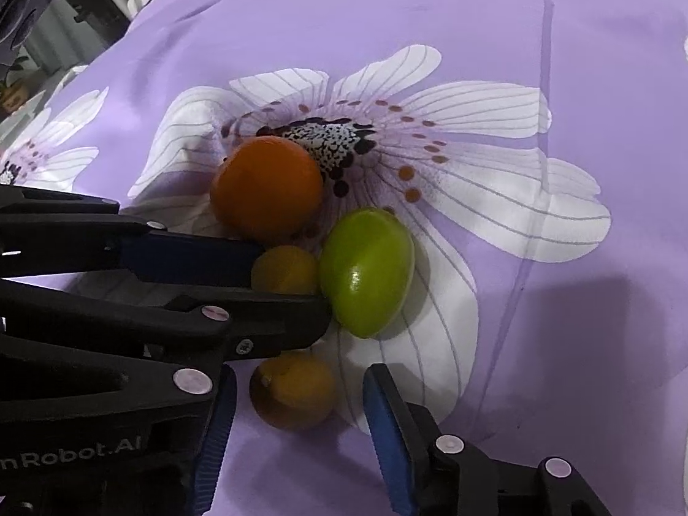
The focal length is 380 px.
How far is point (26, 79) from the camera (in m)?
1.531
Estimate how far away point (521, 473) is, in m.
0.067
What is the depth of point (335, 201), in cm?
15.1
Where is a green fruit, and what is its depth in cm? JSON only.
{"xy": [366, 258], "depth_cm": 12.0}
